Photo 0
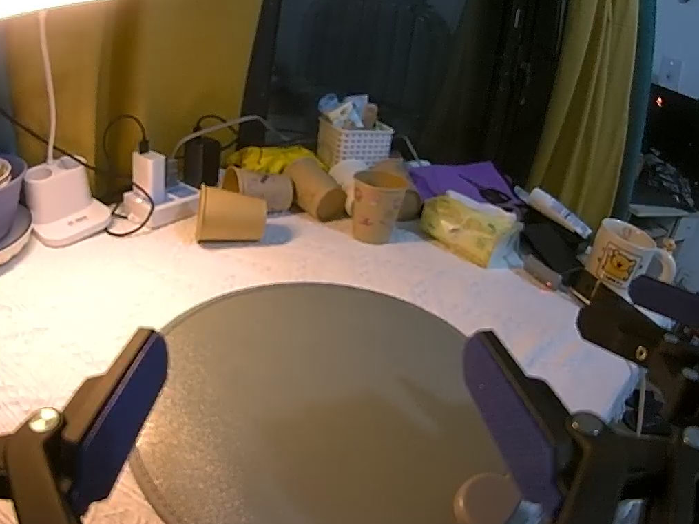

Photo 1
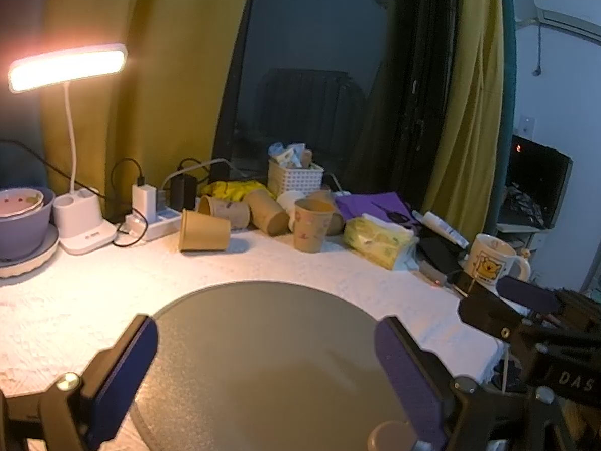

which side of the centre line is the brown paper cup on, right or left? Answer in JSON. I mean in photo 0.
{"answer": "left"}
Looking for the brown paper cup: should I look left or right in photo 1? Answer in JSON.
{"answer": "left"}
